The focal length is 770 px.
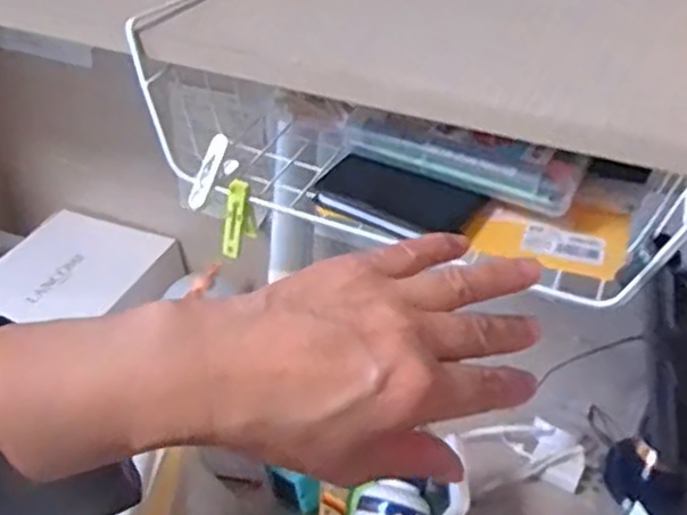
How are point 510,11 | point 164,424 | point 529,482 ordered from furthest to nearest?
point 529,482 > point 510,11 > point 164,424

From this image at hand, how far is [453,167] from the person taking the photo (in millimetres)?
497

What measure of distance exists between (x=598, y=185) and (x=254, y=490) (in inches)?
19.72

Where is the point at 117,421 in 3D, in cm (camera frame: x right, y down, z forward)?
(-7.8, 5.7, 26.7)

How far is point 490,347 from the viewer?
0.326 meters

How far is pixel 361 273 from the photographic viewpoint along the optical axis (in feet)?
1.036

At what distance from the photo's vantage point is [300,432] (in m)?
0.283

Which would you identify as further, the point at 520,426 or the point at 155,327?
the point at 520,426

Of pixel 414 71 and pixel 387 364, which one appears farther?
pixel 414 71

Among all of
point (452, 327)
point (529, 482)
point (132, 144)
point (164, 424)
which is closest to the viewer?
point (164, 424)

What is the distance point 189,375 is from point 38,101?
0.751 m

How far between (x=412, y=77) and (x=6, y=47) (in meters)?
0.489

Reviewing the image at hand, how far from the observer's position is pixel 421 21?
675 millimetres

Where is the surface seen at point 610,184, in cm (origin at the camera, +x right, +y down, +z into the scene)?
(17.7, -4.9, 51.2)

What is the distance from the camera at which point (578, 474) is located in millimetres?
828

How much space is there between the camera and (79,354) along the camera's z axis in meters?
0.281

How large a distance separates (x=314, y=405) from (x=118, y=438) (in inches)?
2.74

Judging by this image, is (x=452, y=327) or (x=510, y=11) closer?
(x=452, y=327)

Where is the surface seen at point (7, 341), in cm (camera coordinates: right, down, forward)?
(-12.5, 3.1, 28.4)

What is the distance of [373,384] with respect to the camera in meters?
0.282

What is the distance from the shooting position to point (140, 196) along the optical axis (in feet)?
3.285

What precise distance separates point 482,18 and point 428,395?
1.488 ft

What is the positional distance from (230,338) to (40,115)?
0.748 m
